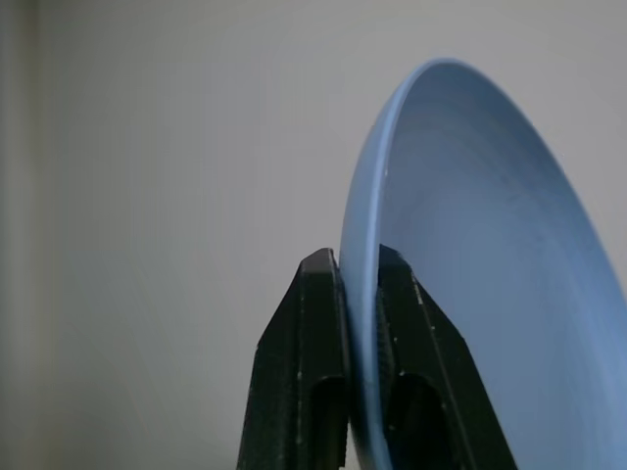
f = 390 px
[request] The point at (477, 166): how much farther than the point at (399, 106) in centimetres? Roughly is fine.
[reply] That's about 8 centimetres.
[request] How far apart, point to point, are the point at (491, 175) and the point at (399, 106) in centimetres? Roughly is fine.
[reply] Approximately 10 centimetres.
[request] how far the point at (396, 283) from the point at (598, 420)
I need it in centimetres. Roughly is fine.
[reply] Around 17 centimetres, point to point.
